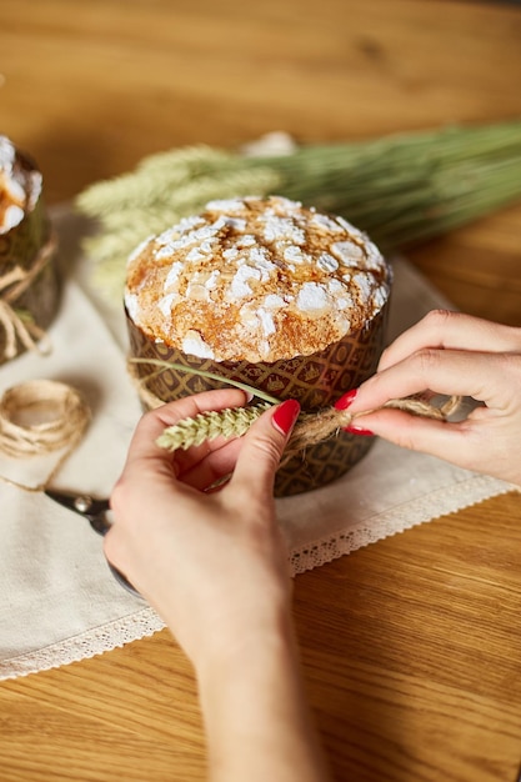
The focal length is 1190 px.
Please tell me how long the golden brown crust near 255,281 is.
140 millimetres.
